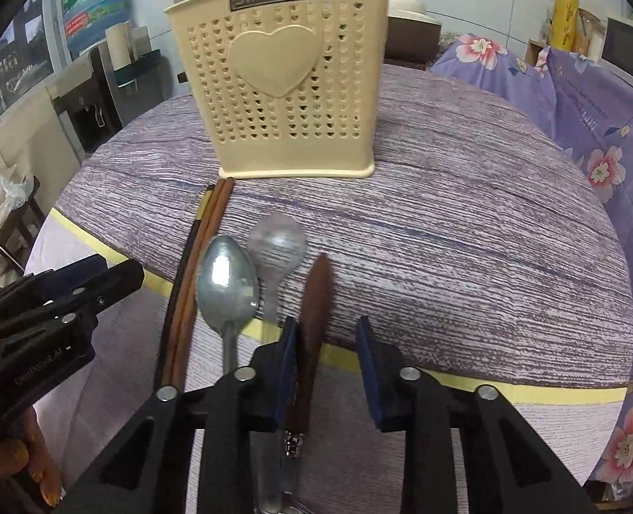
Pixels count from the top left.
(1) Depth of point (249, 218) minus depth of point (290, 324)?
Solution: ~6.9 cm.
(2) Depth of point (404, 96) minus depth of point (437, 149)?
Solution: ~8.8 cm.
(3) Depth of point (493, 67) minus depth of point (276, 357)?
Solution: ~32.0 cm.
(4) How far is point (349, 146) from me, looking through this camera?
Solution: ~17.8 cm.
(5) Tell me how far it is between point (437, 149) and point (493, 67).
Solution: ~51.7 cm.
(6) what is distance between point (349, 146) and point (404, 96)
Solution: ~22.1 cm.
